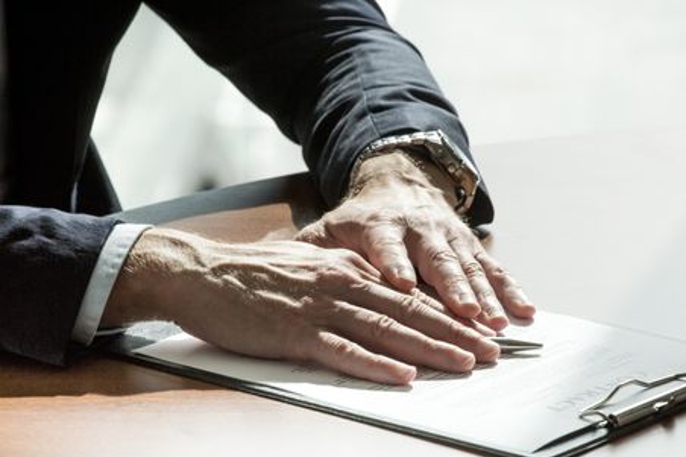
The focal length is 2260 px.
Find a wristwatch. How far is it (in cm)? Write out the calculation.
Location: (437, 157)
Edge pixels: (380, 138), (480, 179)
Span in the image = √((480 - 380)² + (179 - 138)²) = 108 px
Actual span ≈ 6.9 cm
Distance from the camera = focal length × actual span / span in the image = 2260 × 6.9 / 108 = 144.4 cm
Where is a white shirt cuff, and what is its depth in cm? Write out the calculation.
Location: (103, 280)
Edge pixels: (78, 340), (129, 223)
Span in the image = √((129 - 78)² + (340 - 223)²) = 128 px
Actual span ≈ 6.9 cm
Distance from the camera = focal length × actual span / span in the image = 2260 × 6.9 / 128 = 121.8 cm
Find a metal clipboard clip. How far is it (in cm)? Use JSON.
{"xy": [650, 401], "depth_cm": 109.5}
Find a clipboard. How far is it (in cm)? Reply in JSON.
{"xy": [521, 409], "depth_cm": 109.8}
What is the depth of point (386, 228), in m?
1.323
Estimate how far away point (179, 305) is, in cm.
121.8
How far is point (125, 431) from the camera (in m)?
1.095
